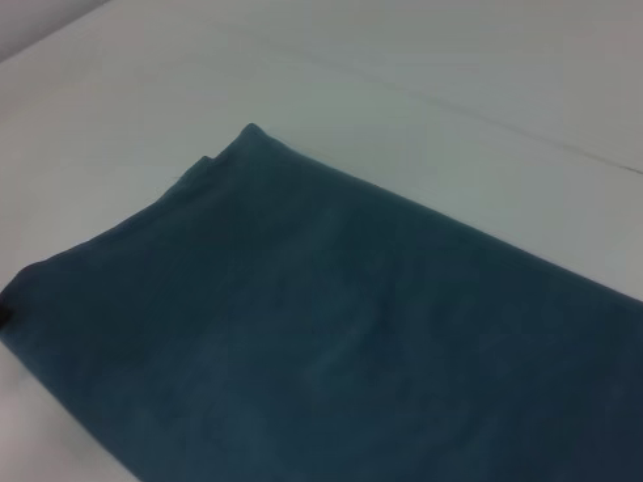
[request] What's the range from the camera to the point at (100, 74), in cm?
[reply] Approximately 68 cm.
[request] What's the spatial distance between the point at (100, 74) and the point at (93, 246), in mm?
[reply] Approximately 252 mm.
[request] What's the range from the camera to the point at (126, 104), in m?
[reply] Approximately 0.63 m.
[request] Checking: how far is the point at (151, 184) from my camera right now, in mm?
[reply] Approximately 542 mm.
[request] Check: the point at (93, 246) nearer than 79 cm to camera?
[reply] Yes.
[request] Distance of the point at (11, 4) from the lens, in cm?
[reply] Approximately 75 cm.
